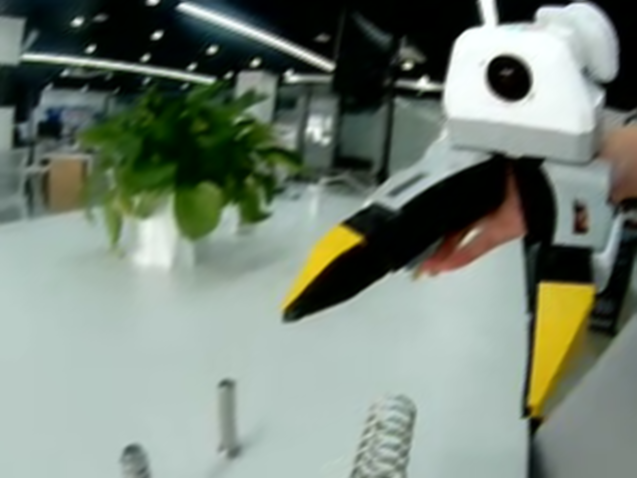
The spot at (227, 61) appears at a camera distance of 612.0 cm.
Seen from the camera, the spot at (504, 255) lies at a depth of 105.5 cm.
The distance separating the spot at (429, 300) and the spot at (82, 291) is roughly 50.9 cm.
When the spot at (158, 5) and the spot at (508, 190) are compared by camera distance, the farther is the spot at (158, 5).
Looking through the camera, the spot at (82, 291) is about 58.1 cm away.
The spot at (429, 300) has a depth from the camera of 66.7 cm.
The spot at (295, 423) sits 33.8 cm from the camera.
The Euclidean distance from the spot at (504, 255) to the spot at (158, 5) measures 519.4 cm.
